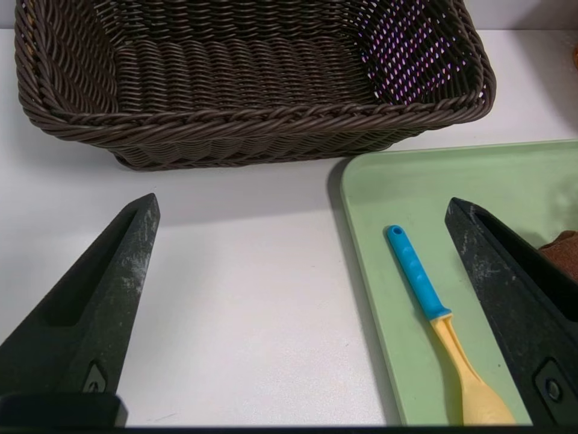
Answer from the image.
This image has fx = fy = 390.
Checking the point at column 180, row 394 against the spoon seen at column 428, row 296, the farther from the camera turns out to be the spoon seen at column 428, row 296.
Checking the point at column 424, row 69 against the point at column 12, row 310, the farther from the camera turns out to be the point at column 424, row 69.
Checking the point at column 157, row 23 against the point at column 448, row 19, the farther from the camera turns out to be the point at column 157, row 23.
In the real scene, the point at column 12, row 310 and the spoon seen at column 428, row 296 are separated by 29 centimeters, point to point.
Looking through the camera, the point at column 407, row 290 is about 30 centimeters away.
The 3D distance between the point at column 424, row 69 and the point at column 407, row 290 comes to 18 centimeters.
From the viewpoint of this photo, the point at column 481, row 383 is 27 centimeters away.
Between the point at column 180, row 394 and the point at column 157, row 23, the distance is 31 centimeters.
